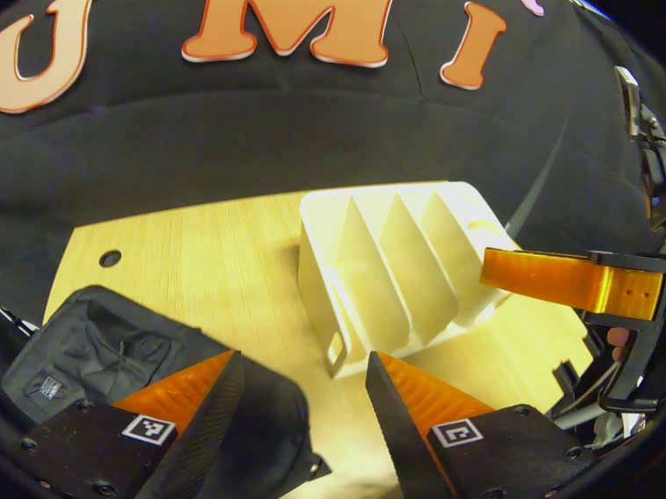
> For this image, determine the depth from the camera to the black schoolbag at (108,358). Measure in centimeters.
Roughly 27.1 centimeters from the viewpoint.
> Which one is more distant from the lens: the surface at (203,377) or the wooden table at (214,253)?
That would be the wooden table at (214,253).
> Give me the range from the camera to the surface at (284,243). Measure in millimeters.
Estimated at 564 millimeters.
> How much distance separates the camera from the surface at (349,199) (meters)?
The surface at (349,199) sits about 0.418 meters away.
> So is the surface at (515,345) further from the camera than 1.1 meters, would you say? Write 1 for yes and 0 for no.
0
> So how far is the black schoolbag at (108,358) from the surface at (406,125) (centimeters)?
78.3 centimeters
